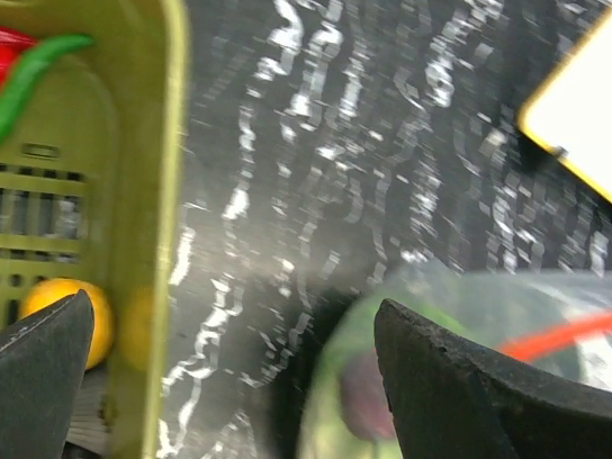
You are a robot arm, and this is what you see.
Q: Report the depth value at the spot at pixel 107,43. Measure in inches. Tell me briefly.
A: Along the camera's viewing axis, the spot at pixel 107,43 is 11.6 inches out.
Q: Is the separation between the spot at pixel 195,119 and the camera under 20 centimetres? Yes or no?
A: no
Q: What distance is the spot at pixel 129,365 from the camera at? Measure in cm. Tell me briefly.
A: The distance between the lens and the spot at pixel 129,365 is 24.0 centimetres.
